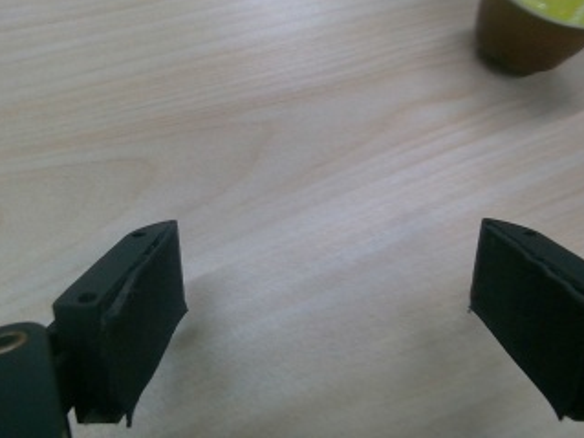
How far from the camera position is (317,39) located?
160 millimetres

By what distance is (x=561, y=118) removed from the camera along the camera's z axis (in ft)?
0.49

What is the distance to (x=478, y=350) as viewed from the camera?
0.12m

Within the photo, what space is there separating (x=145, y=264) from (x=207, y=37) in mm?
114

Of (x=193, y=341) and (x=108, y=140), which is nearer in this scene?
(x=193, y=341)

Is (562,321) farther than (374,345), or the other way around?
(374,345)

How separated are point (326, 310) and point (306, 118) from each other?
0.07 m

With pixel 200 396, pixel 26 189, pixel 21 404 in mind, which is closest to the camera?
pixel 21 404

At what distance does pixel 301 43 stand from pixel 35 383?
0.480ft

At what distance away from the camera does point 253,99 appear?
14.6cm

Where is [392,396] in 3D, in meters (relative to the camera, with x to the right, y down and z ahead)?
(0.027, 0.049, 0.108)

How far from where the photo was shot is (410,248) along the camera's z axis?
0.13 m

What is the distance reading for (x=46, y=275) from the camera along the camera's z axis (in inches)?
4.58

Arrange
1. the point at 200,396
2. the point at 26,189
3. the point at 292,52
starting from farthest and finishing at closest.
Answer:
the point at 292,52
the point at 26,189
the point at 200,396

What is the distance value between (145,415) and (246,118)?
0.10 metres

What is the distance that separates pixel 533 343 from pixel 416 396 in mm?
43

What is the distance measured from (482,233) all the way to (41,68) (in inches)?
6.29

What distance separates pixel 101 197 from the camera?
0.13m

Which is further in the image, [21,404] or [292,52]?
[292,52]

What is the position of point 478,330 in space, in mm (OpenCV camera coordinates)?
(55, 33, 117)

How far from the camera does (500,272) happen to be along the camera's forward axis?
8.6 cm

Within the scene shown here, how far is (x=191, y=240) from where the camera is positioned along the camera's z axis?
123mm

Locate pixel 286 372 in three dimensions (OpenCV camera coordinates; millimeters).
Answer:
(-2, 42, 109)
